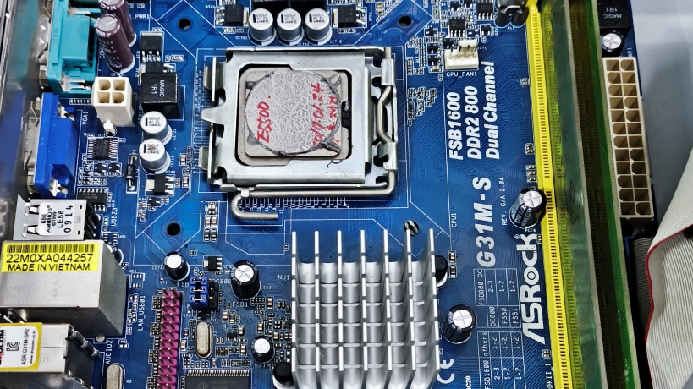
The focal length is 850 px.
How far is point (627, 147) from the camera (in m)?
0.249
